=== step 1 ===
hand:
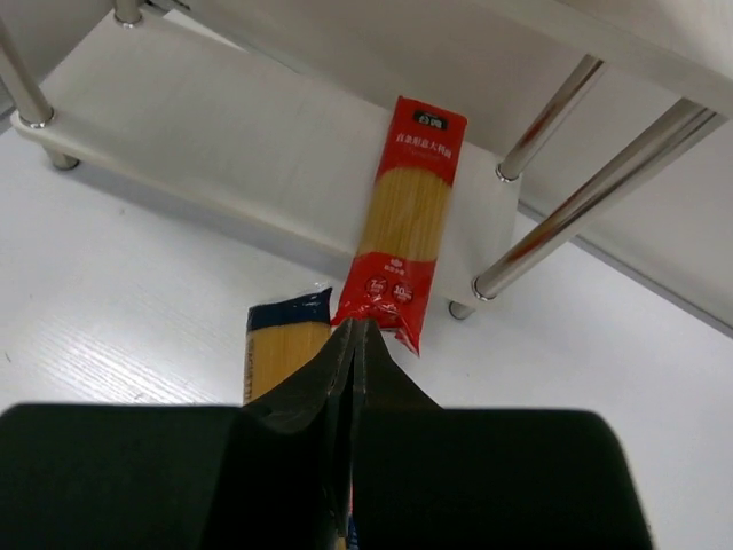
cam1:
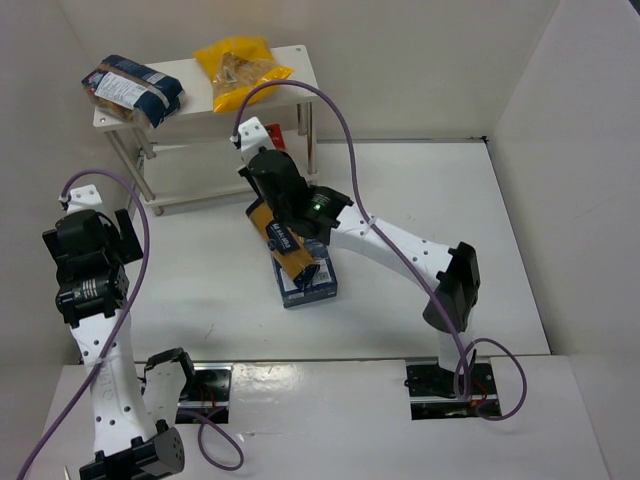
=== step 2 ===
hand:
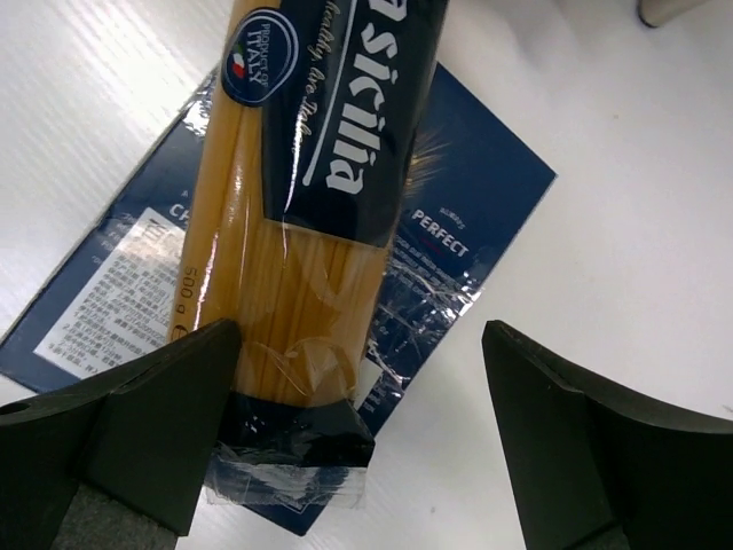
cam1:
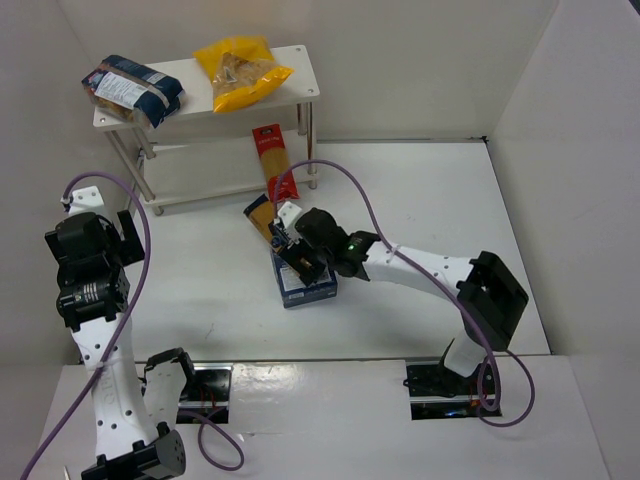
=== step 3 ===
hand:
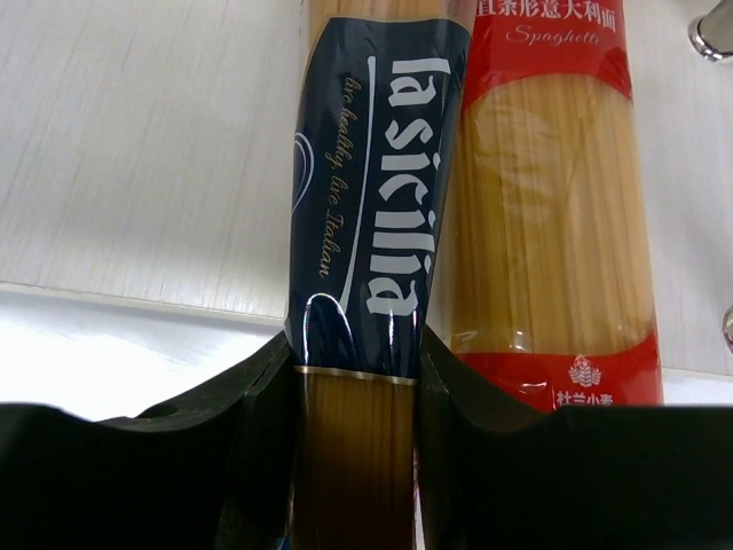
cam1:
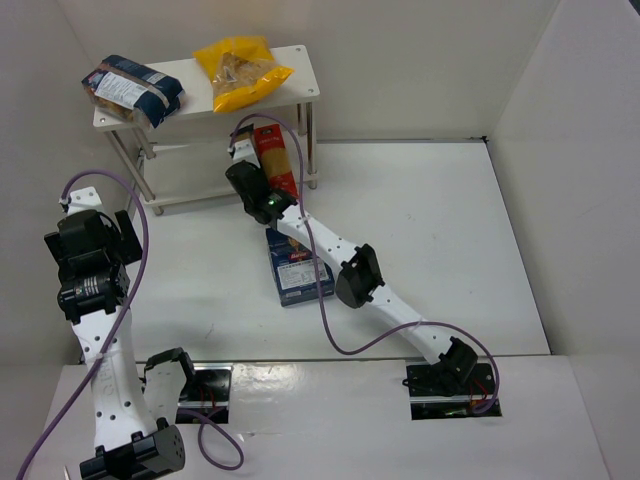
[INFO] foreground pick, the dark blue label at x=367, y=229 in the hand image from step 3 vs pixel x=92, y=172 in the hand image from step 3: The dark blue label at x=367, y=229 in the hand image from step 3
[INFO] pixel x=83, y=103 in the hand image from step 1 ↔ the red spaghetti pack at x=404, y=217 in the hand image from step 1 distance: 33.9 centimeters
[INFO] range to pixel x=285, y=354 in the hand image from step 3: 10.9 centimeters
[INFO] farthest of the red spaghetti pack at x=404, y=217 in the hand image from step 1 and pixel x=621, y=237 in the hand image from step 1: Pixel x=621, y=237 in the hand image from step 1
